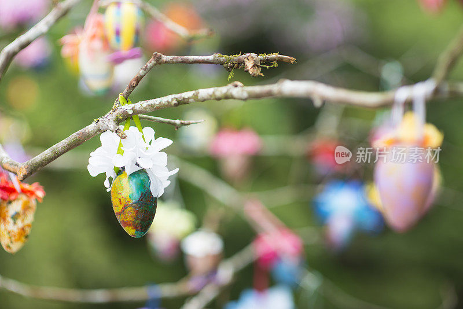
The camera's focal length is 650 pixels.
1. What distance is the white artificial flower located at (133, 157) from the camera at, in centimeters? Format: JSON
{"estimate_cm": 59.2}
